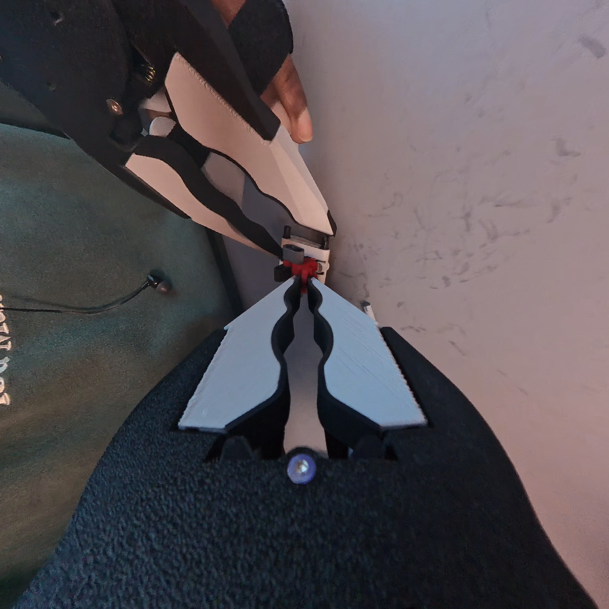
Question: Let me know the depth of the spot at x=552, y=35. Answer in mm.
Answer: approx. 84 mm

Question: distance camera the spot at x=355, y=326
Answer in mm.
Answer: approx. 97 mm

Question: Depth comparison between the spot at x=452, y=123 and the spot at x=121, y=25: which is farther?
Answer: the spot at x=452, y=123

Question: The spot at x=598, y=533: less than 60 mm from camera?
Answer: nope

